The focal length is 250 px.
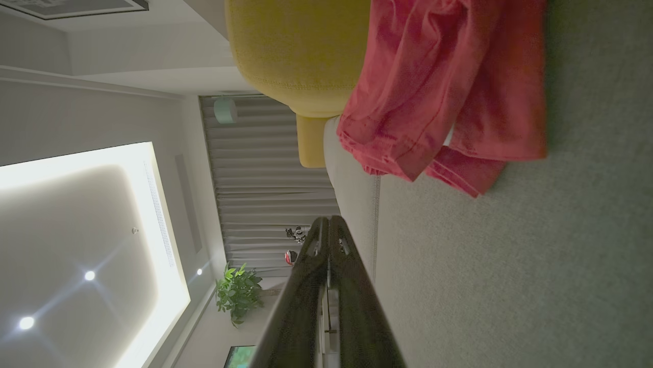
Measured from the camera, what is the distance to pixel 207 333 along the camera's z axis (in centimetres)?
338.1

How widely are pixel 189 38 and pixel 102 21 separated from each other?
1.685ft

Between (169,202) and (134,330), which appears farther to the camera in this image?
(169,202)

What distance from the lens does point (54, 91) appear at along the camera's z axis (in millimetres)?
1786

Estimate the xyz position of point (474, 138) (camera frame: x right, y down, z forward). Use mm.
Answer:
(85, -38, 143)

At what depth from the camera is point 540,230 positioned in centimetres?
13.0

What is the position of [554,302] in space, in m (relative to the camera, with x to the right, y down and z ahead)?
(0.117, 0.050, 0.125)

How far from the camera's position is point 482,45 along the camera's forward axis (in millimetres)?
109

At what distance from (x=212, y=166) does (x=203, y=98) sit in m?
0.98

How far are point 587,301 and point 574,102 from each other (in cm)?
9.0

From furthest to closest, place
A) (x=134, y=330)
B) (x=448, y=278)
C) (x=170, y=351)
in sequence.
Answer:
(x=170, y=351), (x=134, y=330), (x=448, y=278)

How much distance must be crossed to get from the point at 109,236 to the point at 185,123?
200.0cm

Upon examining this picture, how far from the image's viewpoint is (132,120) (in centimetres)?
264.2

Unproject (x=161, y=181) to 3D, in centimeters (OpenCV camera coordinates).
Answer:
(-207.9, -29.5, 312.5)

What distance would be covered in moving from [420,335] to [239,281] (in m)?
3.79

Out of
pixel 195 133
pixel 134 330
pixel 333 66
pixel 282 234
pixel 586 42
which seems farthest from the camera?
pixel 282 234

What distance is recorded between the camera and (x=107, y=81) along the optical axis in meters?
2.02

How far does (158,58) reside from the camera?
5.480 ft

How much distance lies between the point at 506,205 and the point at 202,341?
3.98 metres

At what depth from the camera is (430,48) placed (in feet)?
0.43

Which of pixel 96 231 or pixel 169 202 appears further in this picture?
pixel 169 202

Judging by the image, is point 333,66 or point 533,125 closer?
point 533,125

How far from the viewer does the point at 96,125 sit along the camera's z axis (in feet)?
7.19
